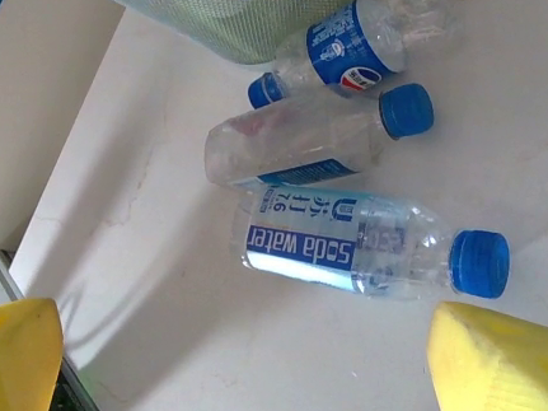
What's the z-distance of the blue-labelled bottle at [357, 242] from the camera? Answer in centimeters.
about 26.6 cm
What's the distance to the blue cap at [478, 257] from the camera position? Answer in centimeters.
about 23.5 cm
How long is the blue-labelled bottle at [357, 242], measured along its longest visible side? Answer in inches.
about 6.3 in
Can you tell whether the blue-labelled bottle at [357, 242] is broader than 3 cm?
yes
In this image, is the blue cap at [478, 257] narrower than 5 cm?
yes
